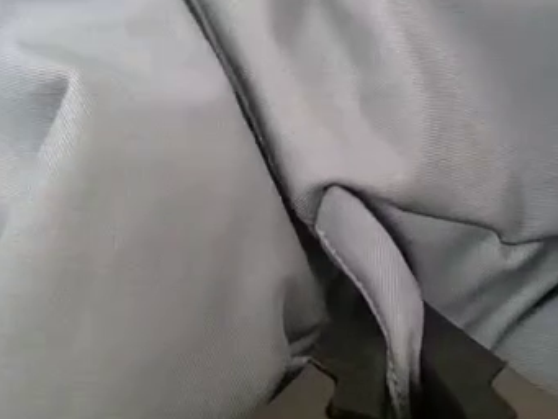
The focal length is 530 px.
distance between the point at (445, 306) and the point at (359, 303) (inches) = 0.8
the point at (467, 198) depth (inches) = 4.0
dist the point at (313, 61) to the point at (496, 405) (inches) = 3.0
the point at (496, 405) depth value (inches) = 2.4
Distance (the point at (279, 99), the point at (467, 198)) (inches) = 1.6
